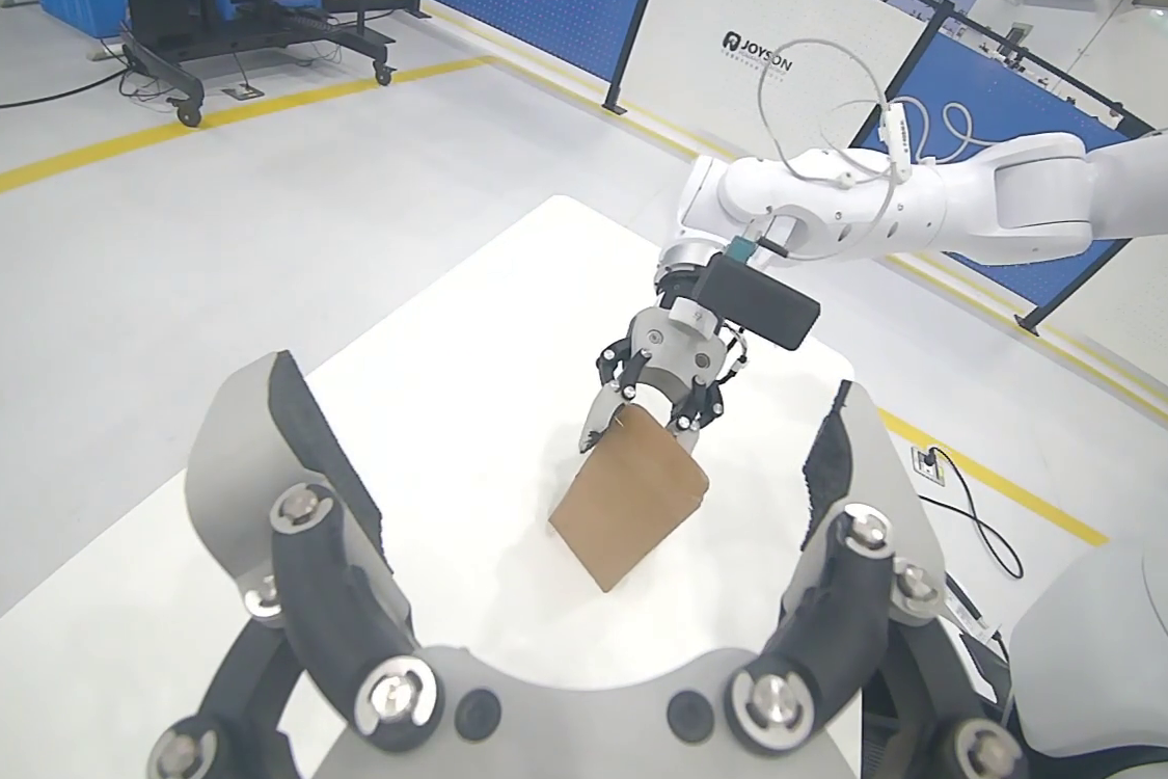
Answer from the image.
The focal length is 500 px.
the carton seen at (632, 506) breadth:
8.1 cm
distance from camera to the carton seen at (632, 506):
36.6 cm
